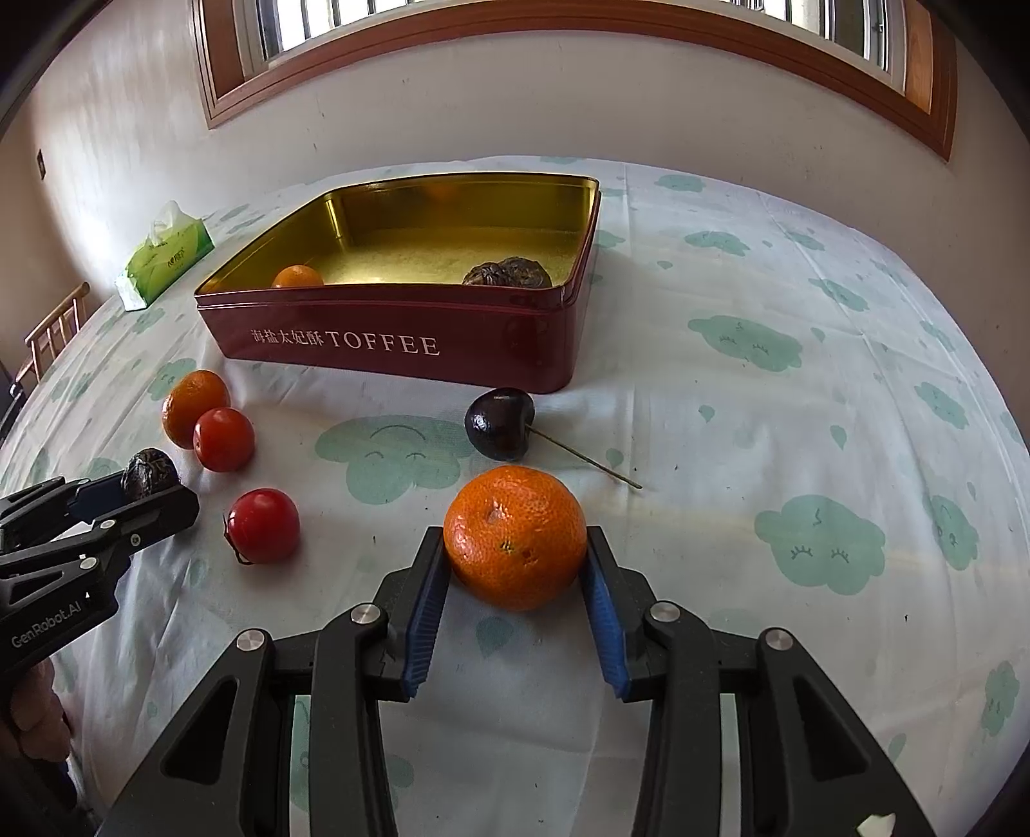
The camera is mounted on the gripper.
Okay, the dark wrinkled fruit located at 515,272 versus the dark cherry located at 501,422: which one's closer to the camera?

dark cherry

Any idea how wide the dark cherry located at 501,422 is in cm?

2.5

